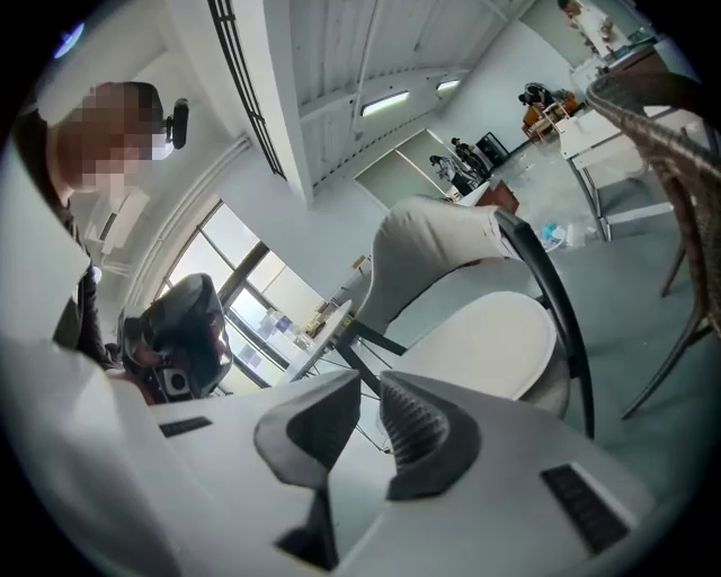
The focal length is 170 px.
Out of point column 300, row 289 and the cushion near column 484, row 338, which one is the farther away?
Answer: Out of point column 300, row 289 and the cushion near column 484, row 338, the one further from the camera is point column 300, row 289.
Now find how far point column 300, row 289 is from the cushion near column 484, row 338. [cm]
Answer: The 3D distance between the cushion near column 484, row 338 and point column 300, row 289 comes to 353 centimeters.
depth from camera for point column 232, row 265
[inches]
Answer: Along the camera's viewing axis, point column 232, row 265 is 126 inches out.
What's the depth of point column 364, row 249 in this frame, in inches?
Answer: Point column 364, row 249 is at a depth of 133 inches.
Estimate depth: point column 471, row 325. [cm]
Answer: Point column 471, row 325 appears at a camera distance of 34 centimeters.
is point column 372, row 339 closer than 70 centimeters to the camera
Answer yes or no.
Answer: Yes
